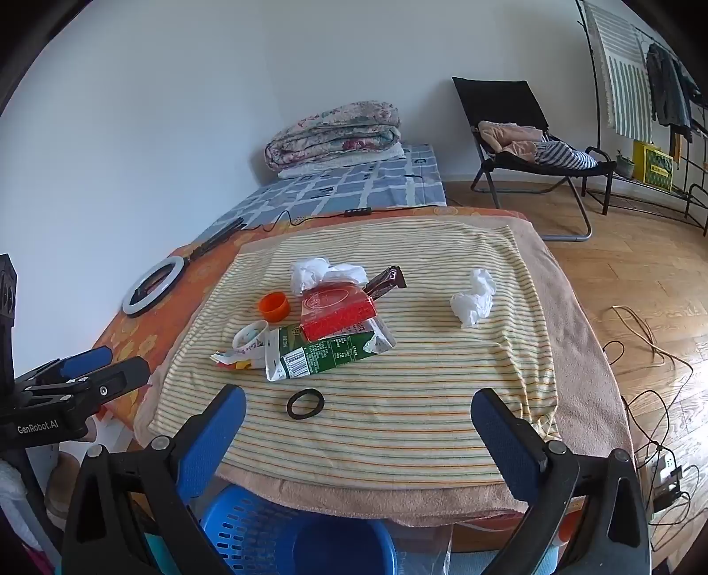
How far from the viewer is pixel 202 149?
0.958 metres

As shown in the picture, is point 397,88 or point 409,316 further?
point 397,88

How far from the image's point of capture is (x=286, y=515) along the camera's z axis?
0.361 meters

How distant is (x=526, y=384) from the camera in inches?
9.50

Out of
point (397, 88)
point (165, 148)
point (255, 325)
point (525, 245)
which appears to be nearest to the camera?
point (255, 325)

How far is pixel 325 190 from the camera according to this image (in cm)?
98.4

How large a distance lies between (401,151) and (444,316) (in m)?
1.227

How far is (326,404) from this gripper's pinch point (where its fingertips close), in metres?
0.169

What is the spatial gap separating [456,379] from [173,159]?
1.229 m

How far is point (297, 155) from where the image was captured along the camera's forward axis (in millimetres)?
1257

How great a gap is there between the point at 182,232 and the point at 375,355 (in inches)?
40.40

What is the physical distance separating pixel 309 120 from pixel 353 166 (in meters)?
0.342

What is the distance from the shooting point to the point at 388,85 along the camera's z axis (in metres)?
1.321

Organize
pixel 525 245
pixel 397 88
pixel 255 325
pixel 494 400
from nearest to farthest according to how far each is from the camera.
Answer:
pixel 494 400
pixel 255 325
pixel 525 245
pixel 397 88

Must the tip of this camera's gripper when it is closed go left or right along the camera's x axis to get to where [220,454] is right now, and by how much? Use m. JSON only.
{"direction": "left", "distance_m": 0.051}

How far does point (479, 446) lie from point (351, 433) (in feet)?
0.419

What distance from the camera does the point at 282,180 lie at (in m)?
1.383

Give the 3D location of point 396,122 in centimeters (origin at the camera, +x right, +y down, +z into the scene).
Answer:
(19.1, -90.0, 109.0)

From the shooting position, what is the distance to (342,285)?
13.60 inches

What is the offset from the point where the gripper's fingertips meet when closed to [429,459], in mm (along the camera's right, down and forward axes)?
(65, 102, 87)

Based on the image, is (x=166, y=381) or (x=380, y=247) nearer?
(x=166, y=381)

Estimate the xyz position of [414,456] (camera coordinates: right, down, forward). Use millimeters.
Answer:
(53, 138, 221)

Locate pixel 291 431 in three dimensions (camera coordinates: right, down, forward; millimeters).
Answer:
(-70, 132, 263)

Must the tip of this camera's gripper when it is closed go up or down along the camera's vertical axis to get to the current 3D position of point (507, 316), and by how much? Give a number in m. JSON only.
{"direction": "up", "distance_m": 0.025}

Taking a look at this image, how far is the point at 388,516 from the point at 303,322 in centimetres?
20.5

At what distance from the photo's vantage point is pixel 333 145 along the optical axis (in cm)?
121.8

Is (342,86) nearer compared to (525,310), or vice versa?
(525,310)
